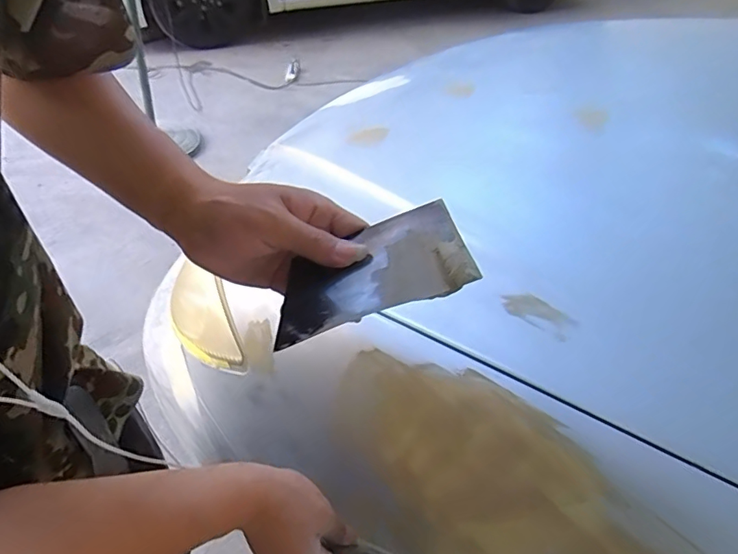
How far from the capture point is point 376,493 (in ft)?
1.55

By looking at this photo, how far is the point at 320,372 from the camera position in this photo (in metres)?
0.52

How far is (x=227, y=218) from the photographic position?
31.4 centimetres

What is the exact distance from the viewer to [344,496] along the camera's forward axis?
49.6 cm

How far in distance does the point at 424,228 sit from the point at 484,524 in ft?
0.85

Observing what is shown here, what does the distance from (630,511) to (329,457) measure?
270mm

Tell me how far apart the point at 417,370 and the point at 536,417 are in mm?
111

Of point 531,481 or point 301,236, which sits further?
point 531,481

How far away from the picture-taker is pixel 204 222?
32.6cm

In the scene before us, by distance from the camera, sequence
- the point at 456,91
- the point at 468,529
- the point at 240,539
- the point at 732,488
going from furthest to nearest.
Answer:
1. the point at 240,539
2. the point at 456,91
3. the point at 468,529
4. the point at 732,488

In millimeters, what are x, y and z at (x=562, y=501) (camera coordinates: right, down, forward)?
(147, 170, 382)

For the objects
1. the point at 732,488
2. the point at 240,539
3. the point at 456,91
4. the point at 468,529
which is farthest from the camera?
the point at 240,539

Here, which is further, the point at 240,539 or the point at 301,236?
the point at 240,539

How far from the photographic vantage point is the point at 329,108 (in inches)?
37.84

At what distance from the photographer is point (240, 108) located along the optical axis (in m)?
2.56

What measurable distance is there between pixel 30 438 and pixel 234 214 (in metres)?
0.19

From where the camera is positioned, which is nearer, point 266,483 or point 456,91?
point 266,483

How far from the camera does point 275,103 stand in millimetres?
2584

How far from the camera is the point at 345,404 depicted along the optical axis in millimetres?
497

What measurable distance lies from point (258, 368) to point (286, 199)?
0.29 meters

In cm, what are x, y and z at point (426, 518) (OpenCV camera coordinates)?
(5.0, 21.2, 44.2)

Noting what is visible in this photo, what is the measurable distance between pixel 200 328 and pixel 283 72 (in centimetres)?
236.7

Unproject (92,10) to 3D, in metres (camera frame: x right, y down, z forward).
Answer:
(-0.183, -0.177, 0.333)
